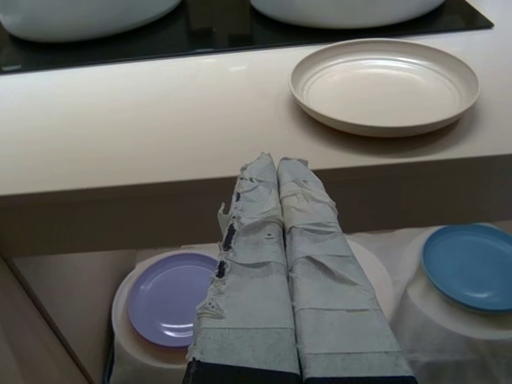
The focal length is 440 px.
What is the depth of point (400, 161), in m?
0.416
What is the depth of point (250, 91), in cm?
53.9
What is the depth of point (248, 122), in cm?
48.9
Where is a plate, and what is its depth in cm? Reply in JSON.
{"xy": [382, 87], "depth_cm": 51.9}
